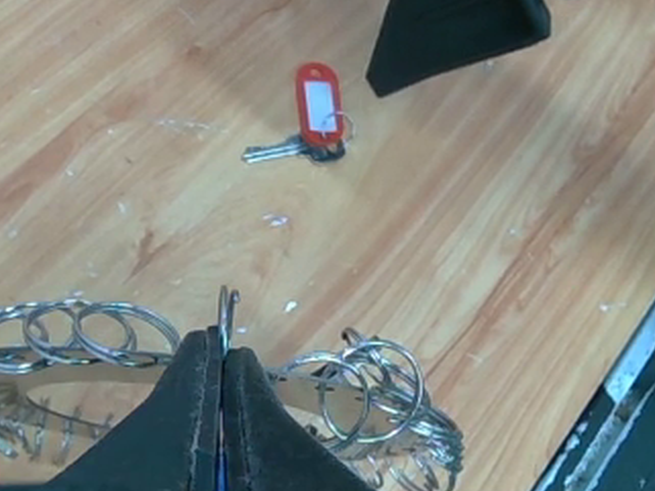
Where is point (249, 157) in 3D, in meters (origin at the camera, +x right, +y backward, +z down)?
(-0.039, -0.391, -0.043)

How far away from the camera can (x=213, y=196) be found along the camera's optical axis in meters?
0.377

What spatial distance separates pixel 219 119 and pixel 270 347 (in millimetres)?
117

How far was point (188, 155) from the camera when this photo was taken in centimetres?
38.1

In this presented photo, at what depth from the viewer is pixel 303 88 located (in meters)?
0.412

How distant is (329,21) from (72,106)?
14.8 centimetres

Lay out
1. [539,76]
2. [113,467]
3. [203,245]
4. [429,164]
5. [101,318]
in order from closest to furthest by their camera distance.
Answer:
1. [113,467]
2. [101,318]
3. [203,245]
4. [429,164]
5. [539,76]

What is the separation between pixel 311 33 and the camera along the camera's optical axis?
42.8 cm

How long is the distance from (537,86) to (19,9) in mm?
281

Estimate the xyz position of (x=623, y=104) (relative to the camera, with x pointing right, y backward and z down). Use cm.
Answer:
(16.6, -47.5, -7.9)

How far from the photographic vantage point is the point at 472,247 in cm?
41.1

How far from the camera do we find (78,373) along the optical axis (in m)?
0.324

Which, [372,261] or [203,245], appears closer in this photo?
[203,245]

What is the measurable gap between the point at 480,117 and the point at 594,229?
3.30 inches

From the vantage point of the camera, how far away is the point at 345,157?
407 mm

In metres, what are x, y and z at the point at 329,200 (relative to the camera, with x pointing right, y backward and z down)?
(0.000, -0.396, -0.022)

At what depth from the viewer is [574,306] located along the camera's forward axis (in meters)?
0.417

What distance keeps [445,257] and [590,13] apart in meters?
0.195

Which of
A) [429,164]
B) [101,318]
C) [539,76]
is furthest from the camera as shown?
[539,76]

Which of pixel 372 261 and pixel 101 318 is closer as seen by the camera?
pixel 101 318

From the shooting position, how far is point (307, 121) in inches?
15.95

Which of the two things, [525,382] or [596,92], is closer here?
[525,382]

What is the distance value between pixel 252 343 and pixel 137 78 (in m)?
0.143
